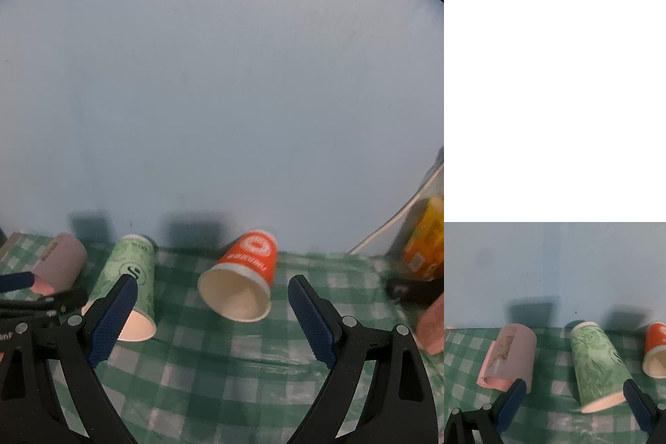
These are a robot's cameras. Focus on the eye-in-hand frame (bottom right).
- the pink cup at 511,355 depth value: 16 centimeters.
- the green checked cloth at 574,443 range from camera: 13 centimeters.
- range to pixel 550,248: 15 centimeters.
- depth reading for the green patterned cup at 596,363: 14 centimeters.
